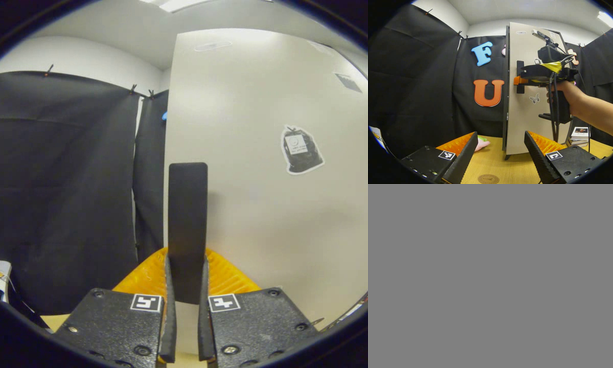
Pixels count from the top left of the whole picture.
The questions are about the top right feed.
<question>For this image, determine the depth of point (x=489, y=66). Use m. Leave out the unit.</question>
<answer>0.907</answer>
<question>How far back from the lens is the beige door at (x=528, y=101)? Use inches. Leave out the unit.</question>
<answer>14.9</answer>
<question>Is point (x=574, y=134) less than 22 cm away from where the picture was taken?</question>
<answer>No</answer>
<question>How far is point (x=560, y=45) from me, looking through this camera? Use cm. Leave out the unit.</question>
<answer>38.0</answer>
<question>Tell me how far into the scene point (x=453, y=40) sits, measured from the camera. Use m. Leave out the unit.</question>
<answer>0.846</answer>
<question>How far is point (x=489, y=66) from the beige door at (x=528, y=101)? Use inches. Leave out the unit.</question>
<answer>25.6</answer>
